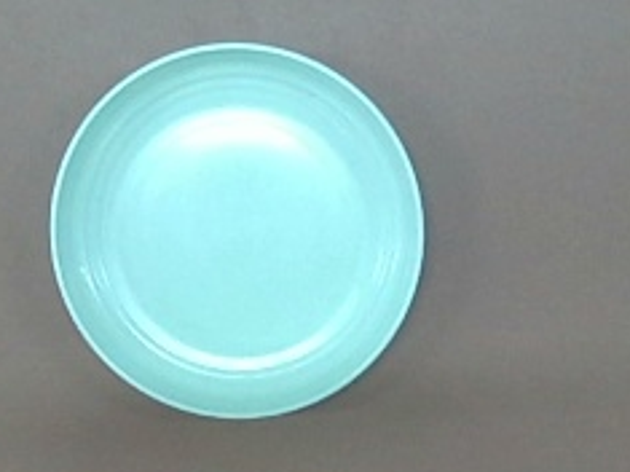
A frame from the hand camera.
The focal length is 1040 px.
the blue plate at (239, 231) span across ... 19 cm.
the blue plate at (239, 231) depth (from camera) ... 57 cm.
